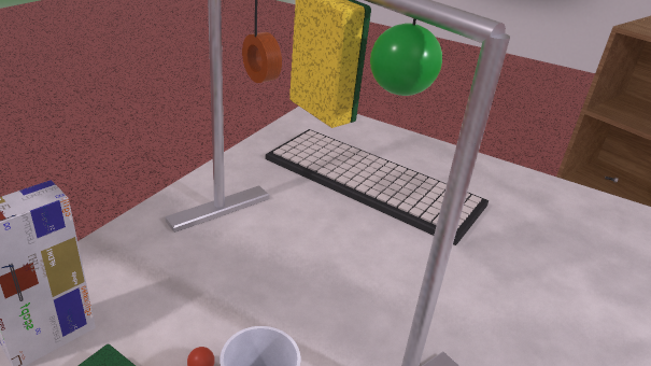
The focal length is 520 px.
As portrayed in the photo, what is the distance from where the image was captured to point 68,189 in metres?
2.34

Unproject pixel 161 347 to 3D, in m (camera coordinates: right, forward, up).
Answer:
(-0.180, 0.572, -0.180)

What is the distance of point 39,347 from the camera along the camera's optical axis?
53.7cm

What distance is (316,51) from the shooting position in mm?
442

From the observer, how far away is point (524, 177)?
3.117 feet

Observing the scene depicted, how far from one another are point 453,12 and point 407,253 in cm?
44.7

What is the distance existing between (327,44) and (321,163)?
1.559ft

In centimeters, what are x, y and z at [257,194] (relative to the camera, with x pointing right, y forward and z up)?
(-10.6, 81.1, -1.7)

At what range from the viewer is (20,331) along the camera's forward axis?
0.51 metres

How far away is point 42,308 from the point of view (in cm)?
51.9

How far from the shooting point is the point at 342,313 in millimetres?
638

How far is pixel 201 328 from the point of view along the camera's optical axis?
0.60 m

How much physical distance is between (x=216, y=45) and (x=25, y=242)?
0.31m

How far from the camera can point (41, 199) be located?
0.48 metres

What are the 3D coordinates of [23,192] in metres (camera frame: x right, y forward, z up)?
(-0.288, 0.485, -0.008)
